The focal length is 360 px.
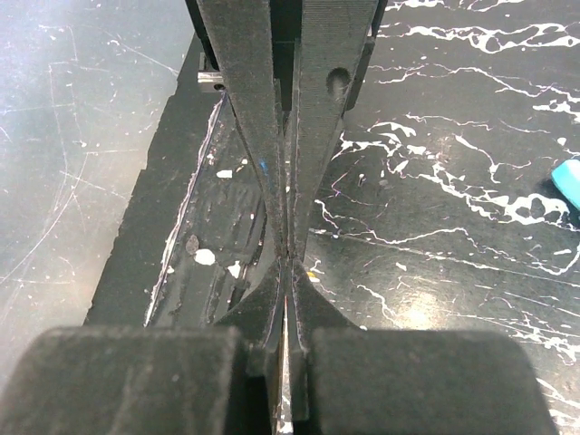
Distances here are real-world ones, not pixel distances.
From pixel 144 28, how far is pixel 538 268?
0.438 meters

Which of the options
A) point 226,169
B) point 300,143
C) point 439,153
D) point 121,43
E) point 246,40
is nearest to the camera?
point 246,40

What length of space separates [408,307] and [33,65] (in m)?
0.464

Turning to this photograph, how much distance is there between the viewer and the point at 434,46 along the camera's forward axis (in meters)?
0.322

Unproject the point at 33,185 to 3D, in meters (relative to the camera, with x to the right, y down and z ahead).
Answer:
(-0.251, -0.035, 0.344)

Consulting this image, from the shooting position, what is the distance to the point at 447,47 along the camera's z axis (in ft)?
1.049

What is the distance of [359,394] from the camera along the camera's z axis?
0.097 feet

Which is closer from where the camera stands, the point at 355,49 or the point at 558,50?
the point at 355,49

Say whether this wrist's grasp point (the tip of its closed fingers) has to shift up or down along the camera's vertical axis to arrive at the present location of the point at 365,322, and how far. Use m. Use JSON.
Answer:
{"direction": "down", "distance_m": 0.054}

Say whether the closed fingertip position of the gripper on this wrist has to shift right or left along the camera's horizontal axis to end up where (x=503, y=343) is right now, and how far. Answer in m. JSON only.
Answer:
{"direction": "right", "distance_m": 0.021}

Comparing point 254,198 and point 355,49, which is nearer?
point 355,49

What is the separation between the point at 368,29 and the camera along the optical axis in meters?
0.104

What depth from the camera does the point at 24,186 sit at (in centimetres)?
34.6

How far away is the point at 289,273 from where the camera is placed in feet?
0.408

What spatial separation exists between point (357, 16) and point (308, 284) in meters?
0.081

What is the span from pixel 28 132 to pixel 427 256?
406 mm

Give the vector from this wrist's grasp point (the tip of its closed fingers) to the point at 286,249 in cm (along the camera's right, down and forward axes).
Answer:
(0.0, -0.8, 0.2)

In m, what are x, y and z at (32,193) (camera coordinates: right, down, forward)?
(-0.251, -0.027, 0.341)

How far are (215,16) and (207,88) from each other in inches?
2.91

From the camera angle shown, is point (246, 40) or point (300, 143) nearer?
point (246, 40)

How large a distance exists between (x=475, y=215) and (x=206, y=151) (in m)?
0.234

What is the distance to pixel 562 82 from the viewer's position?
29.3 centimetres

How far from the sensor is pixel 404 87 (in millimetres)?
314

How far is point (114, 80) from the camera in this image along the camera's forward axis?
14.50 inches

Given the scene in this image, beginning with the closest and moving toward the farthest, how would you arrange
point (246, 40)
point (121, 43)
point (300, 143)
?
point (246, 40), point (300, 143), point (121, 43)

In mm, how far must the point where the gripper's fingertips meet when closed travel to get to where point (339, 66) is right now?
80

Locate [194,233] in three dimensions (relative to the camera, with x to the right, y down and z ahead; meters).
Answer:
(-0.082, 0.010, 0.304)
